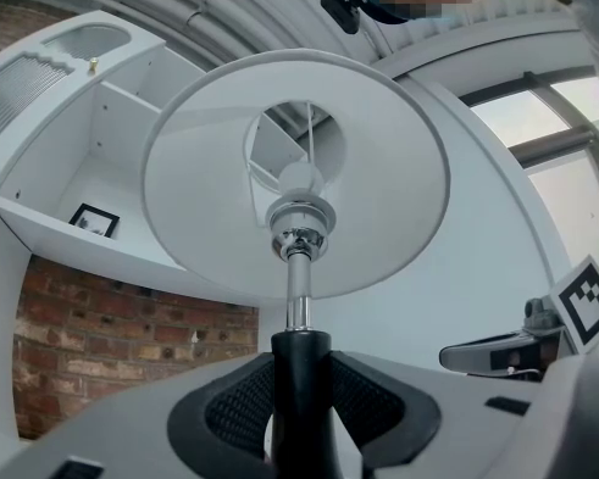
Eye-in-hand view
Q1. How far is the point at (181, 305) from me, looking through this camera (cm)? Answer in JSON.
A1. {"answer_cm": 48.6}

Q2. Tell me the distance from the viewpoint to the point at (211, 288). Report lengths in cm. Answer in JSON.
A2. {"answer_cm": 37.8}

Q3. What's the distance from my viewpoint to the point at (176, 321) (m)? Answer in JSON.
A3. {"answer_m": 0.456}

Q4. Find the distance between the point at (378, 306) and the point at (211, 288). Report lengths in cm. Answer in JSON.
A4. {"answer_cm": 60.9}

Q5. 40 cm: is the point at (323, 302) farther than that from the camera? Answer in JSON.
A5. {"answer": true}

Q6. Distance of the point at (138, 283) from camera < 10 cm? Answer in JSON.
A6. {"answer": false}

